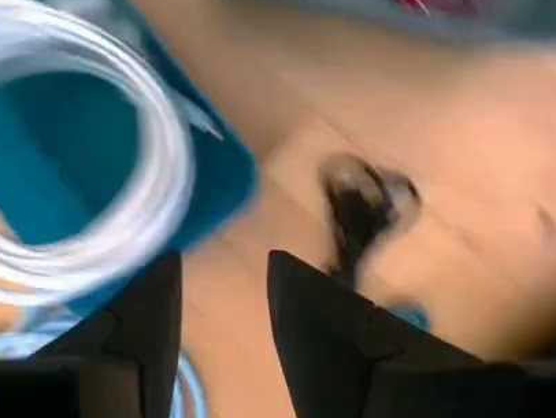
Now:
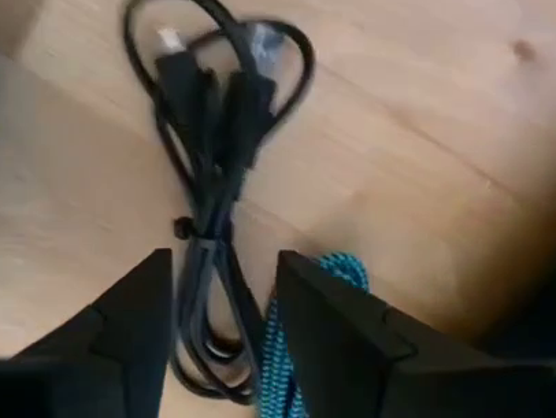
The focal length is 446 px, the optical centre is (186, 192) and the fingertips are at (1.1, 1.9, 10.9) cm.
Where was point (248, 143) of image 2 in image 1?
[373, 233]
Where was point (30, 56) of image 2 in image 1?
[275, 171]
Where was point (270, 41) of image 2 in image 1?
[398, 188]
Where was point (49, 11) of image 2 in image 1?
[288, 150]
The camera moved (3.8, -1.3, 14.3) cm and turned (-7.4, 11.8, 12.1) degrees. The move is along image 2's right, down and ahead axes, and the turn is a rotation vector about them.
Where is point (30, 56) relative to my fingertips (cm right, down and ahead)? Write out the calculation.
In image 1: (275, 171)
Lens distortion: small
With the camera's turn undone = (275, 171) rotated by (7.4, -11.8, -12.1) degrees = (171, 105)
Disparity in x = 171 - 30 = 141 px
Pixels from centre = 171 - 186 = -15 px
Depth = (focal length × move right - pixels from centre × move ahead) / disparity = (446 × 3.8 - (-15) × 14.3) / 141 = (1694.8 - (-214.5)) / 141 = 1909.3 / 141 = 13.5 cm
Right of the camera = (x - centre x) × depth / focal length = (30 - 186) × 13.5 / 446 = -4.7 cm
Down from the camera = (y - centre y) × depth / focal length = (56 - 192) × 13.5 / 446 = -4.1 cm
From the fingertips = (right, down, depth) - fingertips = (-4.7, -4.1, 13.5) - (1.1, 1.9, 10.9) = (-5.8, -6.0, 2.6) cm
Would the fingertips close on that exact spot? no
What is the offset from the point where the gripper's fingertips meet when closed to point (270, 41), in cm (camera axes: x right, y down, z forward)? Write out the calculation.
In image 1: (398, 188)
Lens distortion: small
With the camera's turn undone = (398, 188) rotated by (7.4, -11.8, -12.1) degrees = (286, 100)
Disparity in y = 100 - 41 = 59 px
Pixels from centre = 100 - 192 = -92 px
Depth = (focal length × move down - pixels from centre × move ahead) / disparity = (446 × (-1.3) - (-92) × 14.3) / 59 = (-579.8 - (-1315.6)) / 59 = 735.8 / 59 = 12.5 cm
Right of the camera = (x - centre x) × depth / focal length = (270 - 186) × 12.5 / 446 = 2.4 cm
Down from the camera = (y - centre y) × depth / focal length = (41 - 192) × 12.5 / 446 = -4.2 cm
From the fingertips = (right, down, depth) - fingertips = (2.4, -4.2, 12.5) - (1.1, 1.9, 10.9) = (1.3, -6.1, 1.6) cm
Would the fingertips close on that exact spot? no
